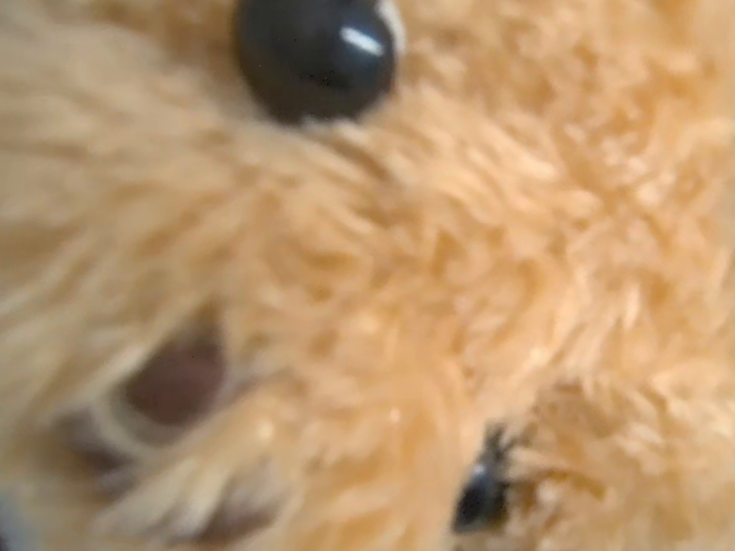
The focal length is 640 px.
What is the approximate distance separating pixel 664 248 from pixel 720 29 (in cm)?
2.0

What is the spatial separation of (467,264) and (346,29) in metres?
0.020

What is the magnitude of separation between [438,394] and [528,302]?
0.43 inches

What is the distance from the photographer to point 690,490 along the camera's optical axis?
5.5cm

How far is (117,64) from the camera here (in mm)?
58

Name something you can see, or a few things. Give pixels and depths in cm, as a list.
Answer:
- shiny black bead (314, 36): 5.4 cm

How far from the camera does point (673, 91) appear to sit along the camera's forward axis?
5.4cm

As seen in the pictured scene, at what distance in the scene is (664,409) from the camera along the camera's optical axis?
0.056 meters

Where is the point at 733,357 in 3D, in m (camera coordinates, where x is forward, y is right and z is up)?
(0.055, 0.035, -0.008)

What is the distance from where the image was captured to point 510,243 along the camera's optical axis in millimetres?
55

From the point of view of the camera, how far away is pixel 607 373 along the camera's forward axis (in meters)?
0.056

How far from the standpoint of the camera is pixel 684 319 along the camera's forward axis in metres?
0.056

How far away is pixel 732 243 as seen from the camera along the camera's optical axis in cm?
5.5

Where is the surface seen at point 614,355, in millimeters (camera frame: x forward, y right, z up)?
(56, 23, -7)
